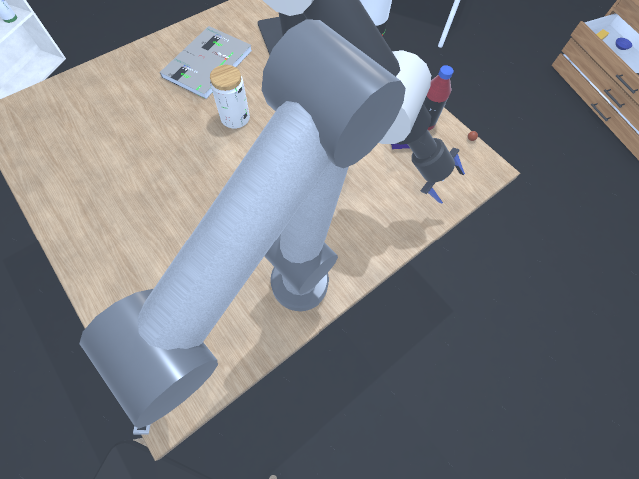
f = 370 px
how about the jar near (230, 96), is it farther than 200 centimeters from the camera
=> no
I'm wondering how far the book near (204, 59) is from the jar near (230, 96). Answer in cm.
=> The actual distance between the jar near (230, 96) and the book near (204, 59) is close to 27.4 centimeters.
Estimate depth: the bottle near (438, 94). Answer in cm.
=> In camera coordinates, the bottle near (438, 94) has a depth of 88.2 centimeters.
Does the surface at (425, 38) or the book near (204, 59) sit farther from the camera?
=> Measured from the camera, the farther of the surface at (425, 38) and the book near (204, 59) is the surface at (425, 38).
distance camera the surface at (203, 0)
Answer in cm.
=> The scene depth at the surface at (203, 0) is 235.3 centimeters.
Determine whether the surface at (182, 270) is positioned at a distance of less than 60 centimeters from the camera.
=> yes
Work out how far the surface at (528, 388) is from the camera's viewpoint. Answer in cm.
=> Along the camera's viewing axis, the surface at (528, 388) is 146.8 centimeters out.
